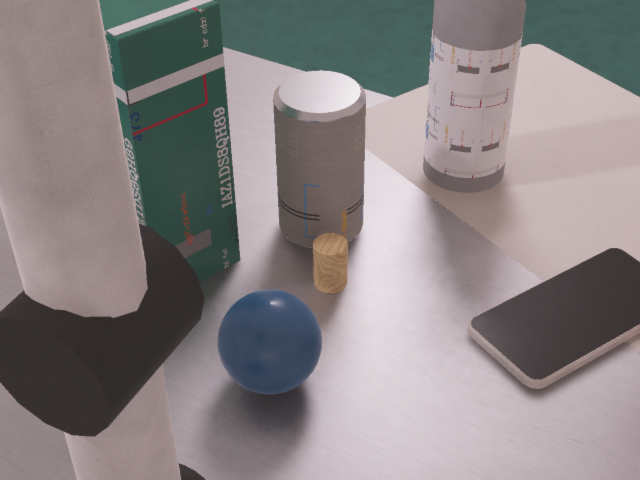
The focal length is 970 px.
whats closer to the camera the can at <320, 155> or the ball at <269, 341>
=> It looks like the ball is nearer.
From where the camera sits, does the point at <130, 474> lie nearer than the point at <443, 75>?
=> yes
I wonder if the point at <319, 4> is further away from the camera than the box at <176, 124>.
=> yes
Is the phone at <564, 319> in excess of 50 centimetres from the lens?
=> yes
Taking 100 centimetres as the threshold, is the point at <471, 158> beyond it from the camera?
=> no
